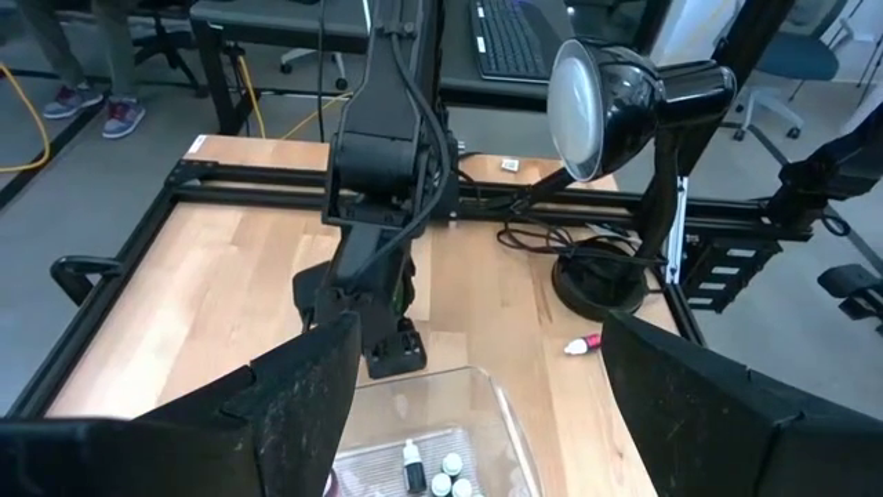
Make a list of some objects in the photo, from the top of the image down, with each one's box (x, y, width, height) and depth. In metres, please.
- black keyboard: [469, 0, 91, 83], 1.013 m
- blue office chair: [734, 0, 113, 141], 2.484 m
- black desk lamp: [515, 37, 222, 283], 0.374 m
- sneaker: [43, 86, 60, 34], 2.293 m
- sneaker: [102, 99, 44, 40], 2.263 m
- white bottle cap: [564, 338, 25, 17], 0.552 m
- clear plastic bin: [334, 367, 208, 130], 0.490 m
- white bottle cap: [403, 439, 19, 28], 0.447 m
- white bottle cap: [442, 453, 22, 23], 0.422 m

